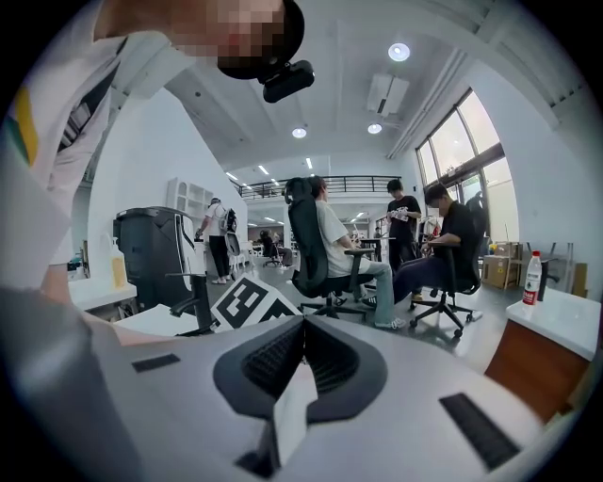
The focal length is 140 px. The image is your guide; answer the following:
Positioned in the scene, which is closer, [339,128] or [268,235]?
[268,235]

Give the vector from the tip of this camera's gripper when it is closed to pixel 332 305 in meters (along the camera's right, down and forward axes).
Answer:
(0.250, 0.489, 1.081)

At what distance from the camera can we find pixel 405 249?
1.594 metres

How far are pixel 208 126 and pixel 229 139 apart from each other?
117.3 cm

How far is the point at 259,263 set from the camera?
4.673 m

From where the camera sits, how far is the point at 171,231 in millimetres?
973

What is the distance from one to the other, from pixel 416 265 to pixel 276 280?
89.98 inches

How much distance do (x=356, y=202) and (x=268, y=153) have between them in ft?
15.537

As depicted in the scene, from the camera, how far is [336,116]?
4.517 m

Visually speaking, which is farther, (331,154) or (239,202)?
(331,154)

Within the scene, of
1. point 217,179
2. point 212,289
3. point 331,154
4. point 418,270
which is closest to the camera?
point 418,270

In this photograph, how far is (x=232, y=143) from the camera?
5.602 meters

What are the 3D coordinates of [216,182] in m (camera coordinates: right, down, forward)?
(-2.174, -1.530, 3.013)

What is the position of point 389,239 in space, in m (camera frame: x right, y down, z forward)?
(1.153, -0.063, 1.763)

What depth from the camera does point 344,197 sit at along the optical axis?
19.349ft

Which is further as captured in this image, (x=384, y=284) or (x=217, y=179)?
(x=217, y=179)

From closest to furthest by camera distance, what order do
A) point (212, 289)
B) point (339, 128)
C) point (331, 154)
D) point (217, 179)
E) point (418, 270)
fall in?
1. point (418, 270)
2. point (212, 289)
3. point (217, 179)
4. point (339, 128)
5. point (331, 154)

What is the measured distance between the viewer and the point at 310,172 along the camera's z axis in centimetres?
721.1

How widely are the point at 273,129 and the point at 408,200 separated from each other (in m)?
6.412

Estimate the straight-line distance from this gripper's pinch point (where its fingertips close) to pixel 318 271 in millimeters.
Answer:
845

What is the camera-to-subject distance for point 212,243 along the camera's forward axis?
2251mm

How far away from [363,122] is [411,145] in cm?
223.1

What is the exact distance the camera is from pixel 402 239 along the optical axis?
1619mm

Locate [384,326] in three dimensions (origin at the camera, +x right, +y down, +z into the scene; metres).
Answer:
(0.670, 0.686, 0.999)

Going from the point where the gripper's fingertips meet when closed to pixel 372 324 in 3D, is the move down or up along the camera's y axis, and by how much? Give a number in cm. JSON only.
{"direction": "down", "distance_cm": 64.7}

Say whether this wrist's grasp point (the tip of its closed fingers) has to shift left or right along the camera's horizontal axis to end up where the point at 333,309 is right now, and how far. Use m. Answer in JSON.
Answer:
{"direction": "right", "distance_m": 0.248}

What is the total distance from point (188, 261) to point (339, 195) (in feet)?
19.362
